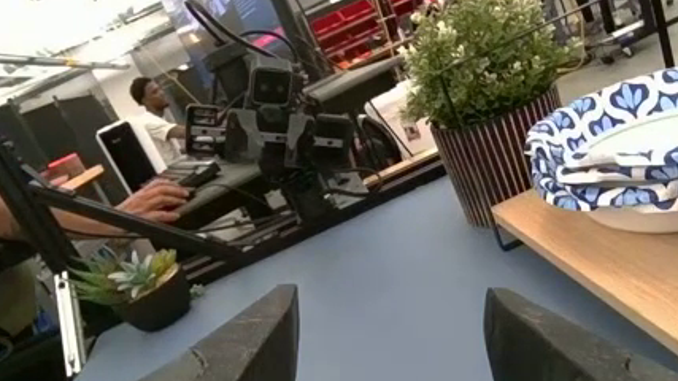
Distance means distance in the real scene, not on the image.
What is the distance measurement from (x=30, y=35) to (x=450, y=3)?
409.0 centimetres

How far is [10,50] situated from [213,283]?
384.6 centimetres

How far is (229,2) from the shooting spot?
122.0cm

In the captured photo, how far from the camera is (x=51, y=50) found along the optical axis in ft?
12.464

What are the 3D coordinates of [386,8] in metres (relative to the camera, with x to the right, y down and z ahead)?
(0.358, -1.359, 3.948)

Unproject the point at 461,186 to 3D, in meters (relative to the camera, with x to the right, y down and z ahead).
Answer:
(0.129, -0.003, 0.543)

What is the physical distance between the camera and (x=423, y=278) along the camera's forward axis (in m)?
0.484

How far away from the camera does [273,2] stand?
111.5 cm

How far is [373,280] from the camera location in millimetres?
528

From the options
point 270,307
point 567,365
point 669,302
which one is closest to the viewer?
point 567,365

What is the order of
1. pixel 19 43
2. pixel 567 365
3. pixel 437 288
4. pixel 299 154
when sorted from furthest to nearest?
1. pixel 19 43
2. pixel 299 154
3. pixel 437 288
4. pixel 567 365

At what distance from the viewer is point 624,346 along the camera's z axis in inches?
11.33

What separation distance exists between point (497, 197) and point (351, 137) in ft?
0.630

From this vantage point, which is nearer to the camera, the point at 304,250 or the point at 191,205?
the point at 304,250

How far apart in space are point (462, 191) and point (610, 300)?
0.919 feet

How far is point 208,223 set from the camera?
1098 millimetres

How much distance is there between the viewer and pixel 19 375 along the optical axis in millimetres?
742

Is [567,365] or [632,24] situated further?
[632,24]

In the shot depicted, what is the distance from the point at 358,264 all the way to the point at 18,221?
44.3 centimetres

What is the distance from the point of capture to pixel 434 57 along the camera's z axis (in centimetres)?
49.9

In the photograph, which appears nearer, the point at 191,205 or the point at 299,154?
the point at 299,154

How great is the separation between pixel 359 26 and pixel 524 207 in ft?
12.260

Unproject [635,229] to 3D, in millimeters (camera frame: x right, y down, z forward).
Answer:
(181, 24, 311)
